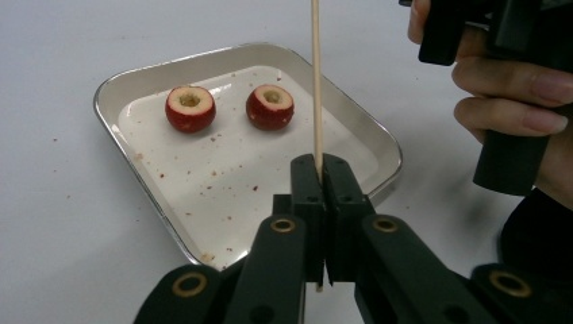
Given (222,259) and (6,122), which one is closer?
(222,259)

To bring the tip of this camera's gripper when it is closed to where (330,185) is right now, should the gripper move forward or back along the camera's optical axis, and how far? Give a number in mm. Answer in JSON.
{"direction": "back", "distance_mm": 30}

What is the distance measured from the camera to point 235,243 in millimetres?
146

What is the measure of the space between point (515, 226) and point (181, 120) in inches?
8.51

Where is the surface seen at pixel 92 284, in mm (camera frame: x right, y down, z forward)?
(-83, 52, 124)

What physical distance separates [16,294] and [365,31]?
0.361m

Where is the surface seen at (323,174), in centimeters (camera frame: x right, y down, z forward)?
(1.2, 0.4, 9.3)

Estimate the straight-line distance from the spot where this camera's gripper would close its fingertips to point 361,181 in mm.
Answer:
86

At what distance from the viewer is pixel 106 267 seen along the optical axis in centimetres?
12.9

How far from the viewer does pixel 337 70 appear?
0.273m

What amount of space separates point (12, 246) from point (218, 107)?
5.04 inches

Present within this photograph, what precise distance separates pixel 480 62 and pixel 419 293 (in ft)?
0.419

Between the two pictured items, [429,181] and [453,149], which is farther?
[453,149]

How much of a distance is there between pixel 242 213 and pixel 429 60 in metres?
0.122

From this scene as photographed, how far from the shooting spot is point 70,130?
0.168 meters

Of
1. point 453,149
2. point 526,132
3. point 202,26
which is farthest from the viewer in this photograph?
point 202,26

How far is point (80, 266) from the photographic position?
0.127 meters

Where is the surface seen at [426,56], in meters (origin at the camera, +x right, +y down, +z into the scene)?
(0.068, -0.052, 0.143)

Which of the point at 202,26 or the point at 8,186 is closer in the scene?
the point at 8,186

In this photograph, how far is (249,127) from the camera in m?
0.196

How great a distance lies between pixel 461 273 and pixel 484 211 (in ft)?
0.192

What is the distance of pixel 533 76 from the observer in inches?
4.51

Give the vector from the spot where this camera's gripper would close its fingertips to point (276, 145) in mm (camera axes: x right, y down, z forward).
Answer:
(-16, -19, 79)

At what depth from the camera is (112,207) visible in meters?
0.146

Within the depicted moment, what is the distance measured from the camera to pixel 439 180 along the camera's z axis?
0.693 feet

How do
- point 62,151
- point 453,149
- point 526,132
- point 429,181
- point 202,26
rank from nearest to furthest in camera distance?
point 526,132
point 62,151
point 429,181
point 453,149
point 202,26

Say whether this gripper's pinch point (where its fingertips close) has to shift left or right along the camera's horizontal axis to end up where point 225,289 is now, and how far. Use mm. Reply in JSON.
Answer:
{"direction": "left", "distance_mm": 22}
